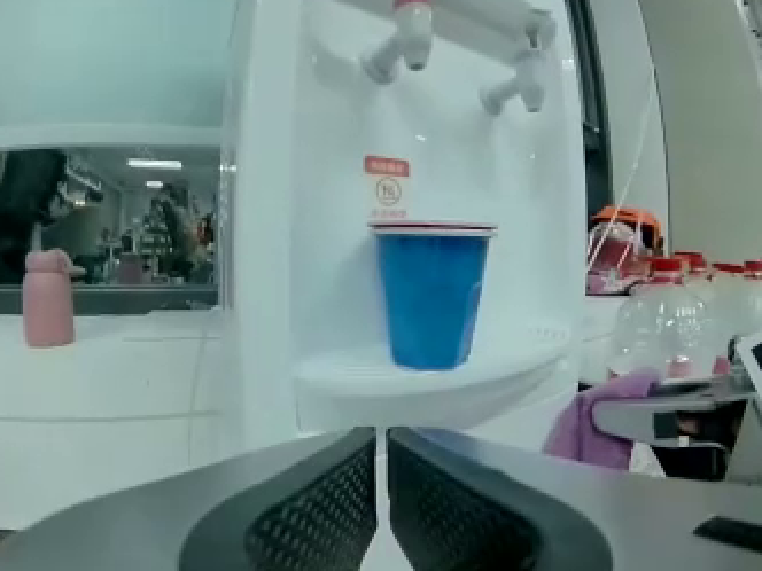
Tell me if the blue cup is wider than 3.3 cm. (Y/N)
Y.
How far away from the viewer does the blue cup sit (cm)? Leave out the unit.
17.1
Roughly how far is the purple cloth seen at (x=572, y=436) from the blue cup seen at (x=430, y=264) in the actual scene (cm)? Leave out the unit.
21.6
